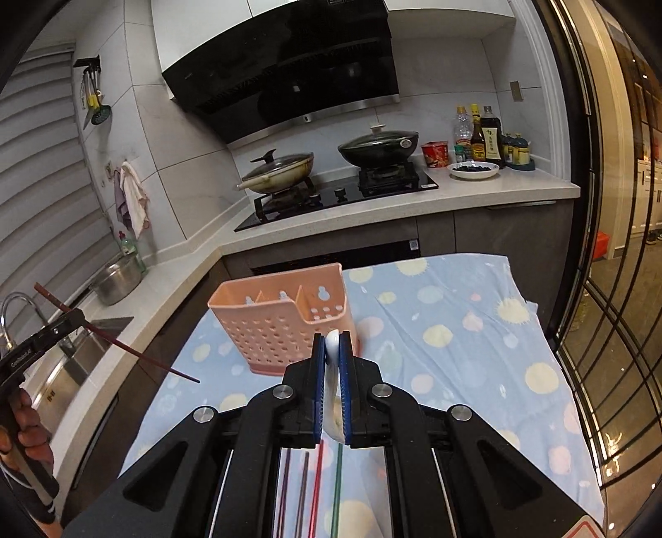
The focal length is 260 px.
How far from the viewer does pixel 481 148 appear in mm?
849

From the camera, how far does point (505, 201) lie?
24.65 inches

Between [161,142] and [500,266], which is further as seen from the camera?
[161,142]

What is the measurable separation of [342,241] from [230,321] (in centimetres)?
52.8

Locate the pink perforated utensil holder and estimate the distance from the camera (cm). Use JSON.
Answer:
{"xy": [281, 327], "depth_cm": 31.7}

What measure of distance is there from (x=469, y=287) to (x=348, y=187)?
704 mm

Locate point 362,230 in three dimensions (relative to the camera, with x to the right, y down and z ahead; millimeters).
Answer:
(91, -146, 767)

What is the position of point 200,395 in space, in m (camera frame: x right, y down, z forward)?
(-0.229, 0.202, 0.368)

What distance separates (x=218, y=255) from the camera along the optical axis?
850 mm

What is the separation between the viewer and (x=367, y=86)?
0.878m

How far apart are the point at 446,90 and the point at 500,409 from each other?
4.271 feet

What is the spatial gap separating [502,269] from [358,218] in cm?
43.1

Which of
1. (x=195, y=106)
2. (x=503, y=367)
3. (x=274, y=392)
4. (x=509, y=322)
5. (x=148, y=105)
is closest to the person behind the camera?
(x=274, y=392)

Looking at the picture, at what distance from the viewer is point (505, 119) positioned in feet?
2.848

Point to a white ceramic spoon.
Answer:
(332, 342)

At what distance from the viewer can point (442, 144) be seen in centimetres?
93.6

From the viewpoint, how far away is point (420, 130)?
1.043m

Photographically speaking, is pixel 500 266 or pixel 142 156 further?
pixel 142 156

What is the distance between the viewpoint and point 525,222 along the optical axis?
65.6 cm
